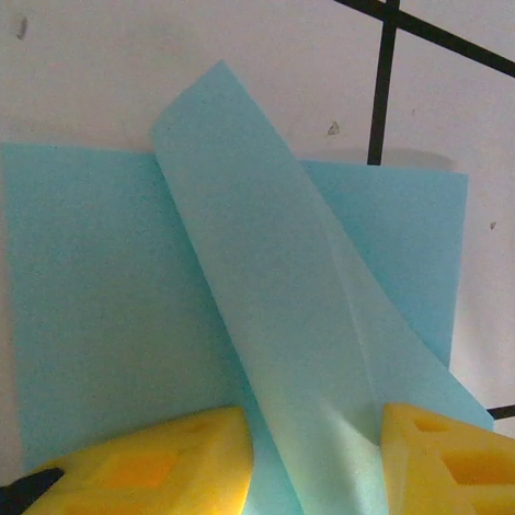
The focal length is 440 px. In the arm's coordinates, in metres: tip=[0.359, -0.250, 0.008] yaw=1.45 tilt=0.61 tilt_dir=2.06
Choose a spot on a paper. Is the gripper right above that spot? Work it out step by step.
Paper: at (282, 295)
Where the gripper would land: (306, 423)
Gap right in the image ≈ -0.006 m
Gap up in the image ≈ 0.028 m
Image right, in the arm's axes = (cos(yaw), sin(yaw)) = (cos(1.45), sin(1.45)) = (0.121, 0.993)
Image up, in the arm's axes = (-sin(yaw), cos(yaw)) = (-0.993, 0.121)
Move = gap right * image right + gap up * image up = -0.006 * (0.121, 0.993) + 0.028 * (-0.993, 0.121) = (-0.029, -0.003) m
Target = tip + move = (0.359, -0.250) + (-0.029, -0.003) = (0.330, -0.253) m
Distance to move = sqrt((-0.029)^2 + (-0.003)^2) = 0.029 m
Lined up (within 0.02 m)? 0.029 >= 0.02, so no
